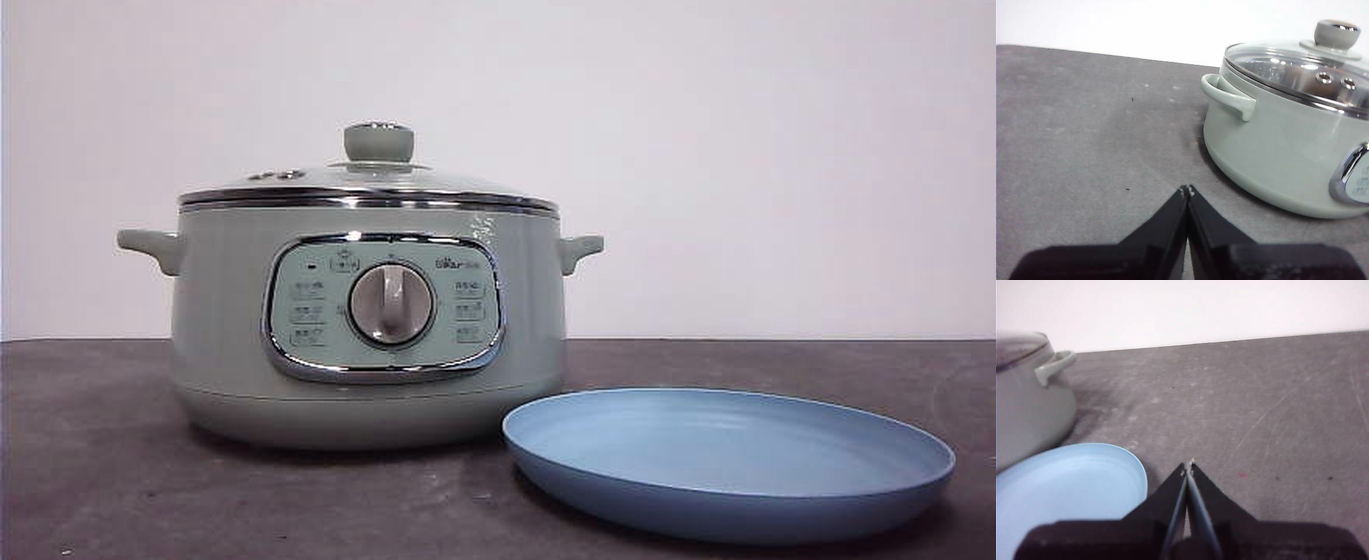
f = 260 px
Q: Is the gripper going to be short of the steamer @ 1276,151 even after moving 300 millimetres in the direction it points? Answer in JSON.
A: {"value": false}
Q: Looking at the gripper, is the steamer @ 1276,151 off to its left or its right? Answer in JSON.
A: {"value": "right"}
